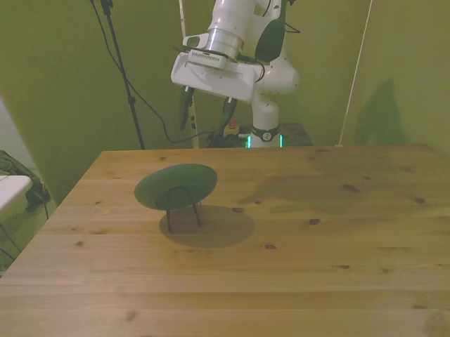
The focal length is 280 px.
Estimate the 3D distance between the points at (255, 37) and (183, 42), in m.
0.17
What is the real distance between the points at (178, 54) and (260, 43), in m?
0.20
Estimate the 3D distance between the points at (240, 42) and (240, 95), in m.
0.11
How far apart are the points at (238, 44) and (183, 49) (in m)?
0.12
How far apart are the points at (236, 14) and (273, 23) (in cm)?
12.2
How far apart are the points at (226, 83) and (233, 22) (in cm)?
12.4
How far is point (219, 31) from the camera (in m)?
0.58
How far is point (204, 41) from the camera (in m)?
0.59
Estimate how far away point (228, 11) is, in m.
0.57
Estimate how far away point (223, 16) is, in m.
0.57
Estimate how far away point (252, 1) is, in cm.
58.1
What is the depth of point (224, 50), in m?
0.58
